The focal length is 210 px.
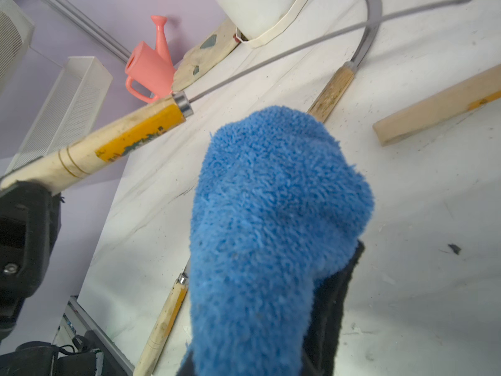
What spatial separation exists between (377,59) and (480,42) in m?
0.082

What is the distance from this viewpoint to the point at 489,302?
14.2 cm

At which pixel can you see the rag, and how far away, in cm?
(272, 227), 5.6 cm

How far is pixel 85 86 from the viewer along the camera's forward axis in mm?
501

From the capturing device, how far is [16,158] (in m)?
0.493

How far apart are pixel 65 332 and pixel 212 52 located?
749 millimetres

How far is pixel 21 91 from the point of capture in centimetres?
51.2

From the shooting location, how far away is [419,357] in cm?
15.3

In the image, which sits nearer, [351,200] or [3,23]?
[351,200]

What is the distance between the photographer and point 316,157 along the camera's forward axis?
6.6cm

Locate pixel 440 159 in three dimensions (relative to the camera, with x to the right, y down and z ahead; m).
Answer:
(0.159, -0.022, 0.180)

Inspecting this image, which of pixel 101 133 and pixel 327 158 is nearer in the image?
pixel 327 158

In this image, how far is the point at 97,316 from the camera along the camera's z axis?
1.485ft

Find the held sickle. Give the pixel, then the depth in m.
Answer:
(116, 143), 0.139 m

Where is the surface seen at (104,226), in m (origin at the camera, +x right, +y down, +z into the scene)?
(-0.429, 0.105, 0.604)

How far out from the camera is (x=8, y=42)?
1.390ft

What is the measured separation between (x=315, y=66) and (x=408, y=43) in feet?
0.355

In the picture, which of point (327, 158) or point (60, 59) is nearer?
point (327, 158)
